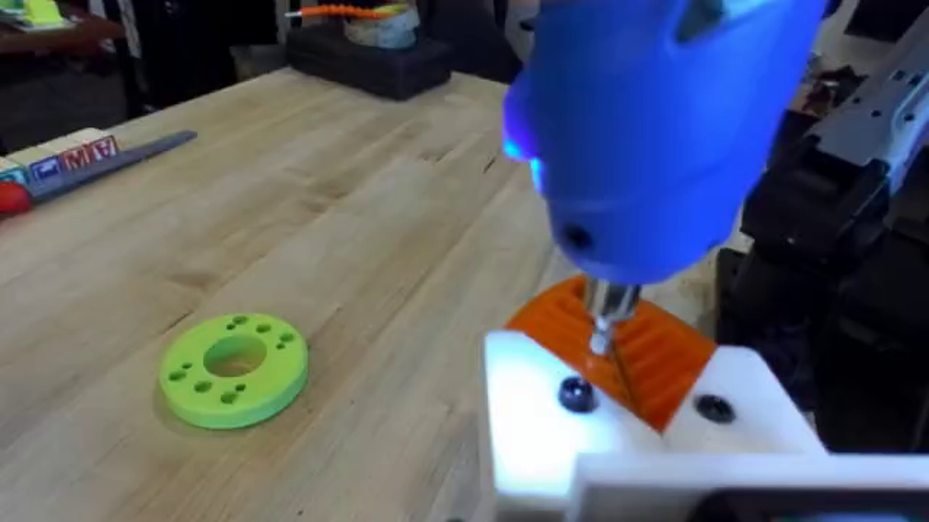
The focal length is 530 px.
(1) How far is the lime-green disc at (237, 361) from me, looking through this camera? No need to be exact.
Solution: About 0.36 metres from the camera.
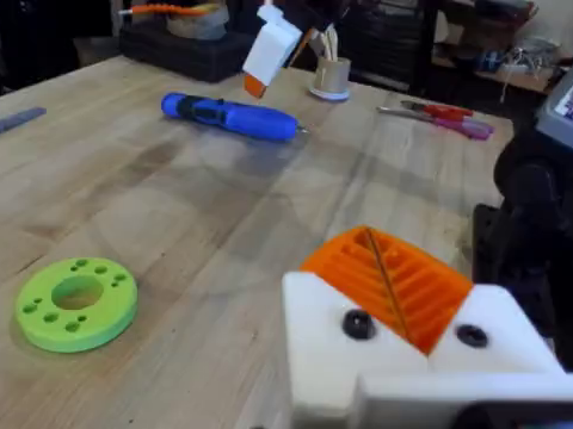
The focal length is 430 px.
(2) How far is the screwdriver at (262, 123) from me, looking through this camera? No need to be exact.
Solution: About 0.62 metres from the camera.
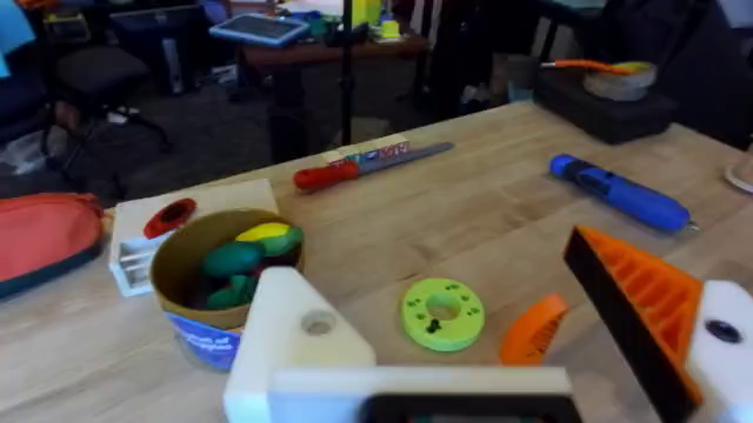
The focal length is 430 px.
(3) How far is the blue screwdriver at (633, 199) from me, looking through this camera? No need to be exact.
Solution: About 0.61 metres from the camera.
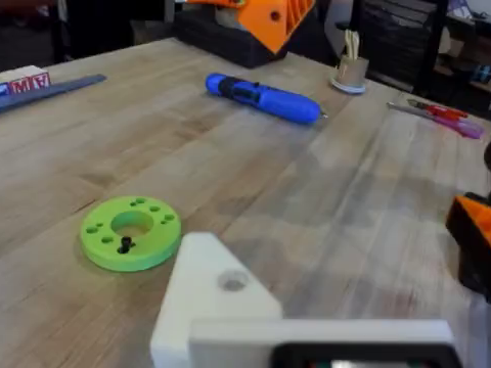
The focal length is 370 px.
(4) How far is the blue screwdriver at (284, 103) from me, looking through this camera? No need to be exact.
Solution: About 0.62 metres from the camera.
